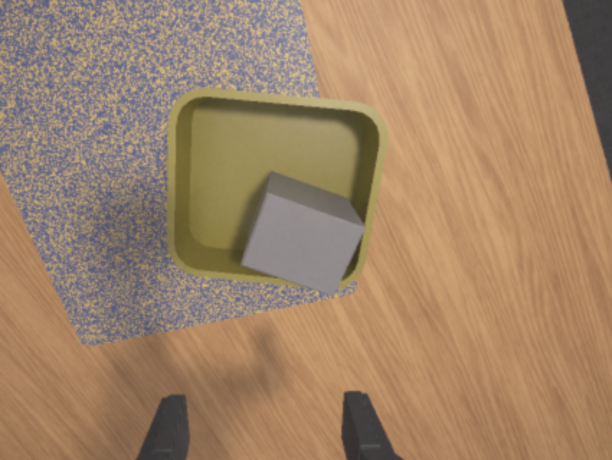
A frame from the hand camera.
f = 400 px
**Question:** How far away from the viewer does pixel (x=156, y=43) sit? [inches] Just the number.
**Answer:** 11.2

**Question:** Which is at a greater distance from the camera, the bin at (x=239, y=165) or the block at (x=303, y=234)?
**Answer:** bin

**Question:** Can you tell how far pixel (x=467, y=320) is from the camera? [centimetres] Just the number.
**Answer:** 37.4

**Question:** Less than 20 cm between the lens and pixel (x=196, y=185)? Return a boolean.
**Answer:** False

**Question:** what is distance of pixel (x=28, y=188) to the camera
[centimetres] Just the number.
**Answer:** 31.2

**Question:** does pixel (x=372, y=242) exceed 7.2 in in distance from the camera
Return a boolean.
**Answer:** True

